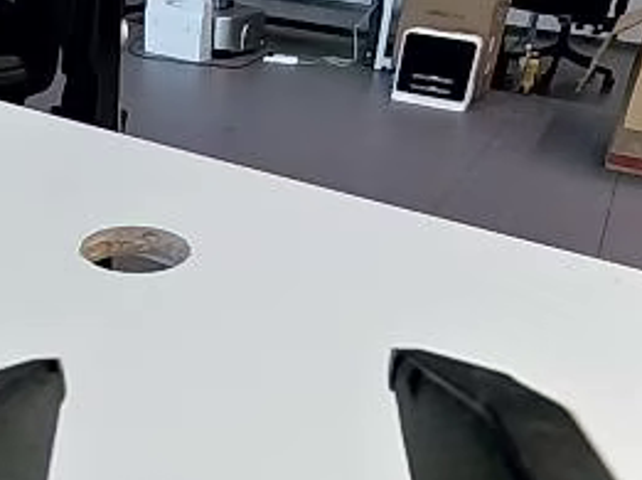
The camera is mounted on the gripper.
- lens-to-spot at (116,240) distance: 35 centimetres
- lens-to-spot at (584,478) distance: 7 centimetres
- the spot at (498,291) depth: 36 centimetres
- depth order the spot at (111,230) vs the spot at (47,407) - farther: the spot at (111,230)
